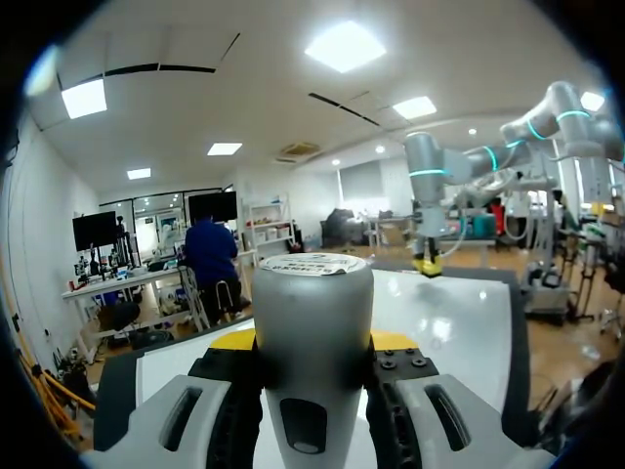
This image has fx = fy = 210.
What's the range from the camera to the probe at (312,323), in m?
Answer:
0.07 metres.
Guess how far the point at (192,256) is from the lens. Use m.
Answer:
1.51 metres.
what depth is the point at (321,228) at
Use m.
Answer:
6.10 metres.
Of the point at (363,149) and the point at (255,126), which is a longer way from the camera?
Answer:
The point at (363,149).
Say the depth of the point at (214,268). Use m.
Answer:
1.55 metres.
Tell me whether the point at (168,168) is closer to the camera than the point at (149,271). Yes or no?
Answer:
No.
